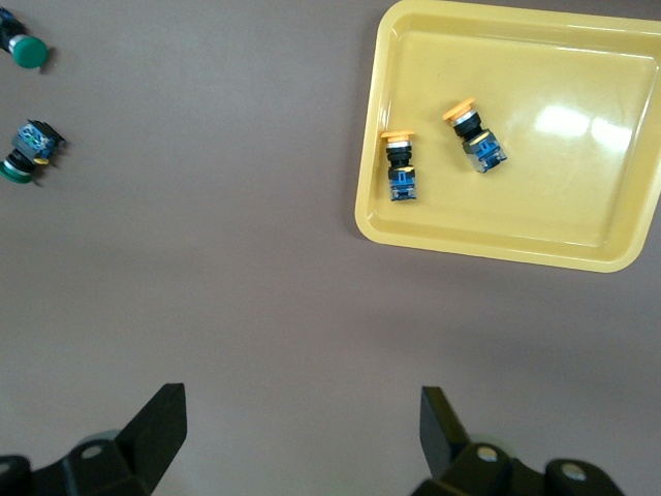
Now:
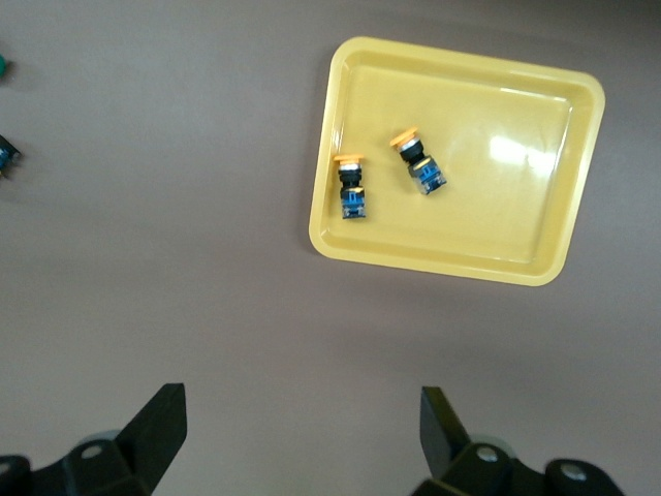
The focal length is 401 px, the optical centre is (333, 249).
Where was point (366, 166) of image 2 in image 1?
[416, 143]
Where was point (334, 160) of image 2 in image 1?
[381, 138]
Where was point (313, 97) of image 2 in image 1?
[358, 69]
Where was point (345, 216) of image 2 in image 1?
[394, 198]
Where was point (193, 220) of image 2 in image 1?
[235, 205]
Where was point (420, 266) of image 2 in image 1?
[476, 250]
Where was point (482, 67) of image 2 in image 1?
[552, 25]
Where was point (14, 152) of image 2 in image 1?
[60, 140]
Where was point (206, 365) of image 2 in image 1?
[250, 352]
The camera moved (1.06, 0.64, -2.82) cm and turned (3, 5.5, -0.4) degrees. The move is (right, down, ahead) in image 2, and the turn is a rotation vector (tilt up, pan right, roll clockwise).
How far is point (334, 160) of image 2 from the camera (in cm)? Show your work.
In image 1: (381, 138)
Lens distortion: small
With the camera's turn undone = (381, 138) rotated by (-3, -5.5, 0.4) degrees = (343, 161)
Disparity in x = 343 - 334 = 9 px, too small to triangulate
Estimated depth ≈ 50.3 cm
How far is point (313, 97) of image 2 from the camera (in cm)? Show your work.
In image 1: (358, 69)
Lens distortion: small
With the camera's turn undone = (358, 69) rotated by (-3, -5.5, 0.4) degrees = (320, 94)
Disparity in x = 320 - 313 = 7 px, too small to triangulate
Estimated depth ≈ 49.9 cm
